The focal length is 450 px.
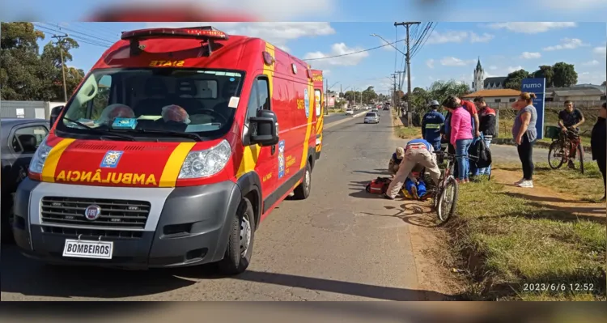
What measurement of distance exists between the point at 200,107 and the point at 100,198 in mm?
1383

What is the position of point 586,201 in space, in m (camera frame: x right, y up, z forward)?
(4.57, -0.65, 7.26)

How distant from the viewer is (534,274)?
4180 millimetres

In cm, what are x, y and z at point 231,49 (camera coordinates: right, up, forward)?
(-78, 121, 485)

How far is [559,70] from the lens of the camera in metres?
34.5

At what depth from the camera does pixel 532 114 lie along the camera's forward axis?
8195 mm

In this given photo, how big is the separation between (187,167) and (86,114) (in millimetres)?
1579

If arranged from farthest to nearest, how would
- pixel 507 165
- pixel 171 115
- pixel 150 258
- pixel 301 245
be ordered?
pixel 507 165, pixel 301 245, pixel 171 115, pixel 150 258

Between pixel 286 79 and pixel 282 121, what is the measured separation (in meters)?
0.71

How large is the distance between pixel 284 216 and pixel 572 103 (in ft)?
28.5

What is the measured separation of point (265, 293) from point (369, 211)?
136 inches

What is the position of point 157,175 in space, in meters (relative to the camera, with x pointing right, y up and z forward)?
(-1.21, -0.11, 3.73)

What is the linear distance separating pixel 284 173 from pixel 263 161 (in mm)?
1134

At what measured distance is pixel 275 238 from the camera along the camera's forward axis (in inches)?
230

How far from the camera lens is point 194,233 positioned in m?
3.75

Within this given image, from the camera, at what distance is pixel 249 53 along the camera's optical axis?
4906mm

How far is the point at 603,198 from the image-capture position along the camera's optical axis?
737cm

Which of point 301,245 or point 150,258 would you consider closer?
point 150,258

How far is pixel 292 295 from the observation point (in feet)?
13.6

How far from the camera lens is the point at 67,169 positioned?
12.5 feet

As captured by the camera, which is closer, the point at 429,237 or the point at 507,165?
the point at 429,237

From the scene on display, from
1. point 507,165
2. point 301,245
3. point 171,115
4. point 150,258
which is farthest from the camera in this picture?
point 507,165
